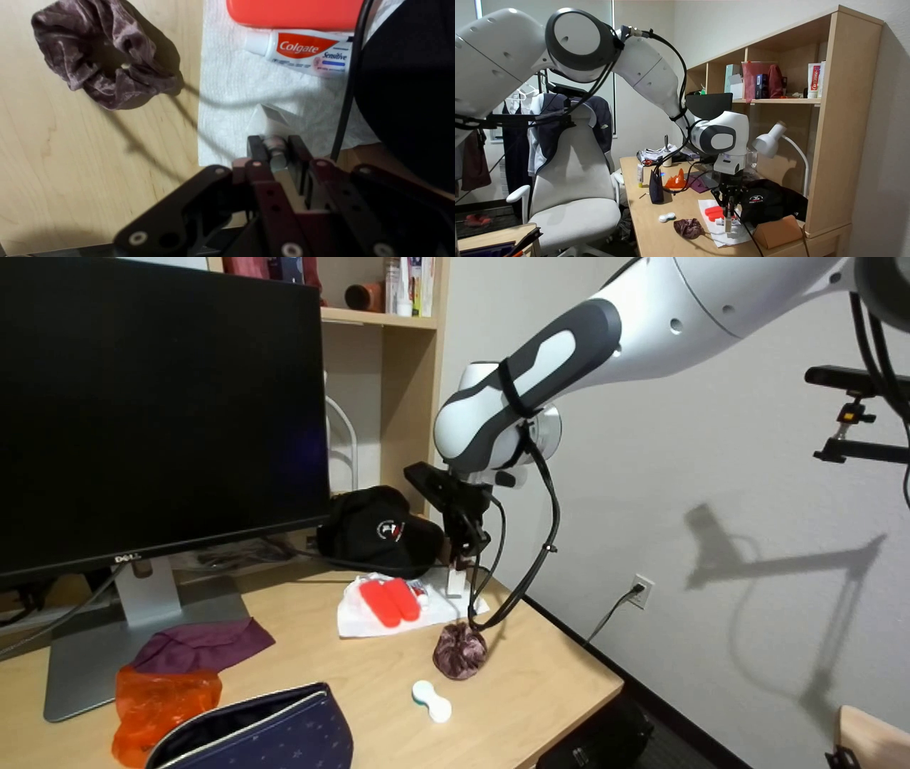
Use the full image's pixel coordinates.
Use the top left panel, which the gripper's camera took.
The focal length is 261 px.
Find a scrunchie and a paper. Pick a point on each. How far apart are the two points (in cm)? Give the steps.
Scrunchie: at (106, 53), depth: about 22.6 cm
Paper: at (219, 117), depth: about 24.4 cm
Gap across the image: about 11.1 cm
Depth gap = 24.4 - 22.6 = 1.8 cm
Distance = sqrt(gap across the image^2 + depth gap^2) = sqrt(11.1^2 + 1.8^2) = 11.2 cm
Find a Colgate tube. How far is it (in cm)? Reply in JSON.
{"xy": [306, 51], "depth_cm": 21.4}
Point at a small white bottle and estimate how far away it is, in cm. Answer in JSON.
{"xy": [268, 122], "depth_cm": 17.4}
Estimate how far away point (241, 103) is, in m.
0.240
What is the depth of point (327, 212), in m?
0.101
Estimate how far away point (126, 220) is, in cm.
27.9
